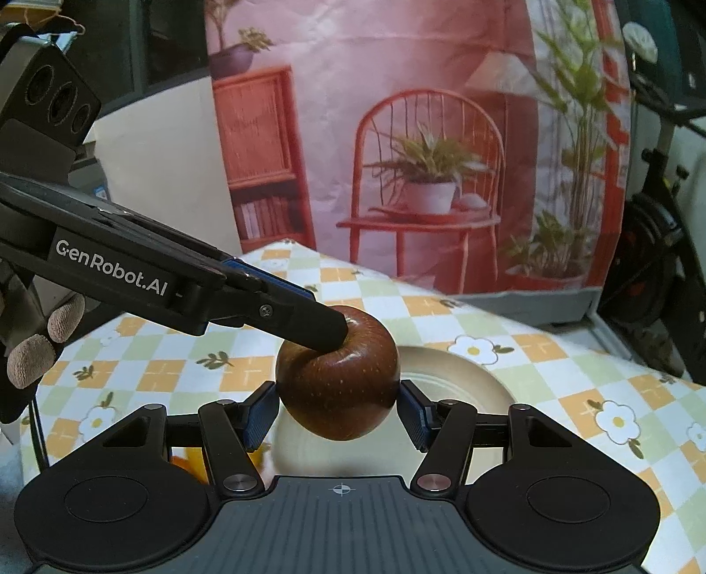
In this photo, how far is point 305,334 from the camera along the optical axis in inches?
4.79

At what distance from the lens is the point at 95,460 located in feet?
0.173

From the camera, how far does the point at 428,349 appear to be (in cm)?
30.5

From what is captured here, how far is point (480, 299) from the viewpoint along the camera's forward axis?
38.38 inches

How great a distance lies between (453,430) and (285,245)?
0.617 metres

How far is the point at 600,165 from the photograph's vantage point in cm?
70.4

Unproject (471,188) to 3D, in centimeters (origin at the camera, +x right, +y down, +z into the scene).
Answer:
(36.1, -32.4, 79.5)

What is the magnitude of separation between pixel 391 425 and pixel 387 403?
0.144 m

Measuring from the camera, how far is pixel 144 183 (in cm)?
106.3

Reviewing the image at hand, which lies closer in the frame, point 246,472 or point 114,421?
point 246,472

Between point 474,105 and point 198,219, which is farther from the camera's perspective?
point 198,219

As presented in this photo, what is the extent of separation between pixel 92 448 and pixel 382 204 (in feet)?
2.796

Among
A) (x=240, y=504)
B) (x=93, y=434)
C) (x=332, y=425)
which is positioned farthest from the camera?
(x=93, y=434)

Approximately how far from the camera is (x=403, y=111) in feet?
2.284

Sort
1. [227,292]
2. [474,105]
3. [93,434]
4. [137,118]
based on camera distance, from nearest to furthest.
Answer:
[227,292] → [93,434] → [474,105] → [137,118]

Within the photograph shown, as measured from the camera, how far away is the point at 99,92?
916mm

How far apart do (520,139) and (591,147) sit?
0.893ft

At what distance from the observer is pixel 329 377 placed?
0.403 ft

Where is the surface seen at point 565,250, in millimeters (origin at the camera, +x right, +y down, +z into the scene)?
(733, -189, 866)

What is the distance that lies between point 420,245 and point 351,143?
33.8cm

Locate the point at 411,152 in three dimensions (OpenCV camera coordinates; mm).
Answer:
(187, -396, 752)

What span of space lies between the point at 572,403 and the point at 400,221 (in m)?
0.690

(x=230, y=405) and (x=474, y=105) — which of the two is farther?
(x=474, y=105)
